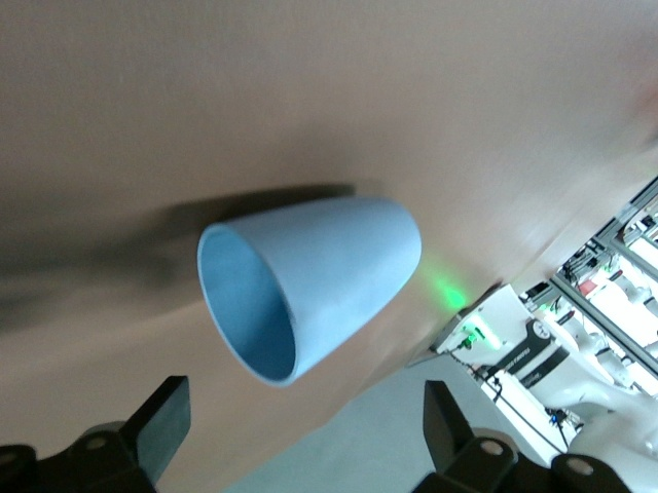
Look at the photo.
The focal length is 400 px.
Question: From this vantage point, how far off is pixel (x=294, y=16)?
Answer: 0.134 m

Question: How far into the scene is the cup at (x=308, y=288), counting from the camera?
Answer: 0.160 m

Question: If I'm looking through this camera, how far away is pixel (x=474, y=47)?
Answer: 0.207 m

